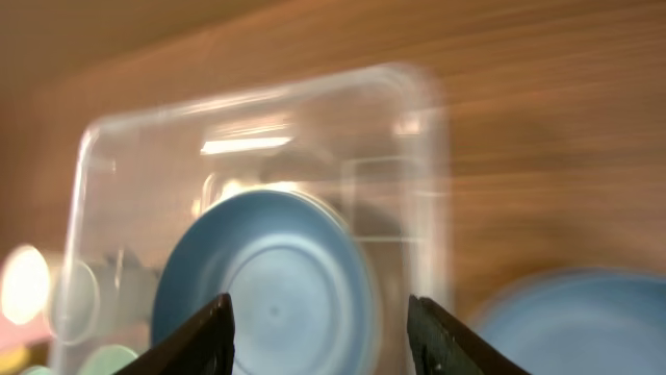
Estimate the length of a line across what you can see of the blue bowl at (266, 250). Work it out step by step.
Real span ≈ 19.4 cm
Edges: (163, 270), (372, 296)
Apparent span = √((372 - 163)² + (296 - 270)²) = 211 px
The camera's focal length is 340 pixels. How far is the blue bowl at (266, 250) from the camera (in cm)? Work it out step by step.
Depth = focal length · real span / apparent span = 340 · 19.4 / 211 = 31.3 cm
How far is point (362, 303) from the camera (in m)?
0.298
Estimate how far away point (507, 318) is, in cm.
25.8
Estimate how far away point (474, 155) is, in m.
0.289
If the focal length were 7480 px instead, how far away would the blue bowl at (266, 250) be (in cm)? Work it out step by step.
Depth = focal length · real span / apparent span = 7480 · 19.4 / 211 = 687.7 cm
